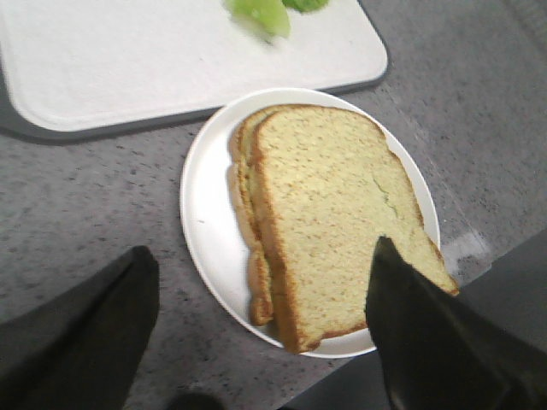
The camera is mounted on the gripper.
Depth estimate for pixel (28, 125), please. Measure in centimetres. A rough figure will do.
24 centimetres
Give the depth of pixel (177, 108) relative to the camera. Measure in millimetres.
282 millimetres
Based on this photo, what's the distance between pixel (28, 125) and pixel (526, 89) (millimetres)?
481 millimetres
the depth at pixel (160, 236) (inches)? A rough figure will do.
10 inches
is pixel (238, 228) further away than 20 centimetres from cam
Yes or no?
yes
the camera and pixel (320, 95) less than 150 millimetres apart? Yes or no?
no
